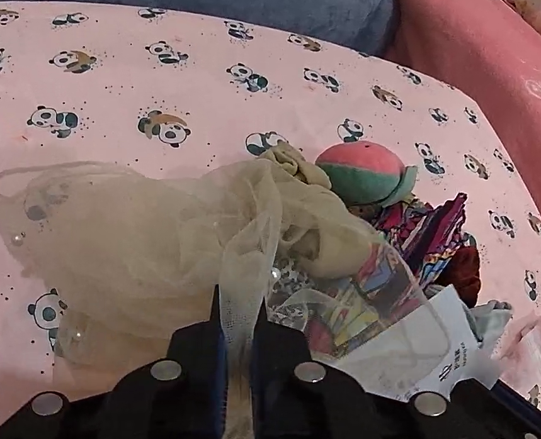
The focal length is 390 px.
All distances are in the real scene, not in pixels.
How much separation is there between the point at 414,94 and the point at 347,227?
0.963 ft

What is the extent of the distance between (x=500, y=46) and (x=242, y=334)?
664 millimetres

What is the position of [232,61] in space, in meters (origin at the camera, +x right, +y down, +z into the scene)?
(-0.031, -0.134, 0.310)

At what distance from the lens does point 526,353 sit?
0.236m

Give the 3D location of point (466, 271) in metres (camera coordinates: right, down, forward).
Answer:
(0.114, 0.031, 0.205)

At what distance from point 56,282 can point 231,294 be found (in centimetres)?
10.1

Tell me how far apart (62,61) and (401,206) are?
26.9 centimetres

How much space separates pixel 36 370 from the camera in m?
0.146

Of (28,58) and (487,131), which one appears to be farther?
(487,131)

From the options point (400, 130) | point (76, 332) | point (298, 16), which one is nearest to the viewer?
point (76, 332)

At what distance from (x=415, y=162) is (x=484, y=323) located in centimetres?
17.1

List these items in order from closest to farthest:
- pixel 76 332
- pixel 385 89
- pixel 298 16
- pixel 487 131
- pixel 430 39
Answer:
pixel 76 332 < pixel 385 89 < pixel 487 131 < pixel 298 16 < pixel 430 39

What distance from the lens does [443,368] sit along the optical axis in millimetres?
153

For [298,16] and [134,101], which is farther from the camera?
[298,16]

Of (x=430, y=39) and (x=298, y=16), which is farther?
(x=430, y=39)

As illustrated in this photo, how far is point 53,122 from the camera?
22.1cm

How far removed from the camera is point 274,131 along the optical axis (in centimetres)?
27.8

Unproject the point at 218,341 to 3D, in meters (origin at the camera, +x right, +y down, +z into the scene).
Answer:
(-0.012, 0.030, 0.091)

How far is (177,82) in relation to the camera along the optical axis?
10.87 inches

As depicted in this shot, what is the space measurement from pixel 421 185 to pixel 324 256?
0.186 meters

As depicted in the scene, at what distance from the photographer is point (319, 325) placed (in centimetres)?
14.8

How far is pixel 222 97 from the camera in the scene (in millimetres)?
280

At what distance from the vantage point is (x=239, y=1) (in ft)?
1.561
